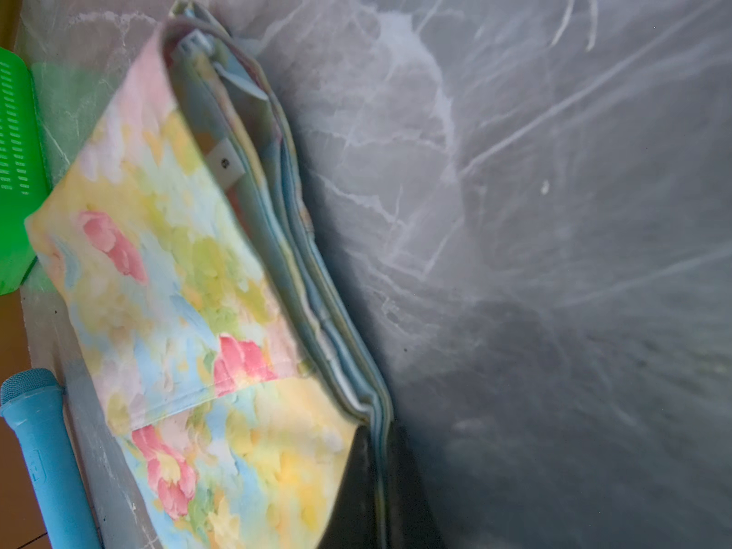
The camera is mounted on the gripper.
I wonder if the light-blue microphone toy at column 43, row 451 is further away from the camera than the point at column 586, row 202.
Yes.

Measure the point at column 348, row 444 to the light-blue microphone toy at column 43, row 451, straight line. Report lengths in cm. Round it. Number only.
45

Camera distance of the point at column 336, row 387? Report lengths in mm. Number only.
102

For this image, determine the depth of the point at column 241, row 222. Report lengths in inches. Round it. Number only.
4

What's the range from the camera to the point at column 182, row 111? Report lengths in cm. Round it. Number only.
10

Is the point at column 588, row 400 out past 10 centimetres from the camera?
No.

